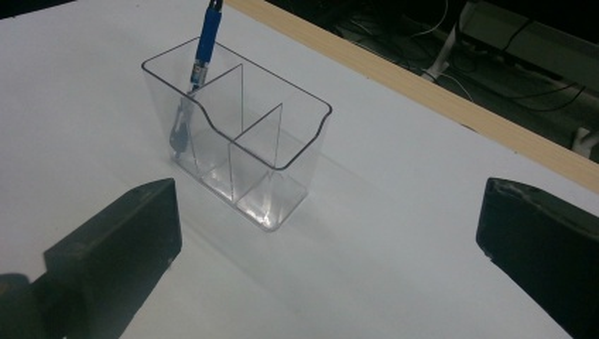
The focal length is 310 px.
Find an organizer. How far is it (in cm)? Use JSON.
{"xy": [246, 137], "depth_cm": 22.1}
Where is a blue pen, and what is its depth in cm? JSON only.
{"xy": [180, 132], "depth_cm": 24.0}
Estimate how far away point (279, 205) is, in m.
0.228
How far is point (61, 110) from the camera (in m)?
0.311
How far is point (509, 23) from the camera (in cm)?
132.6
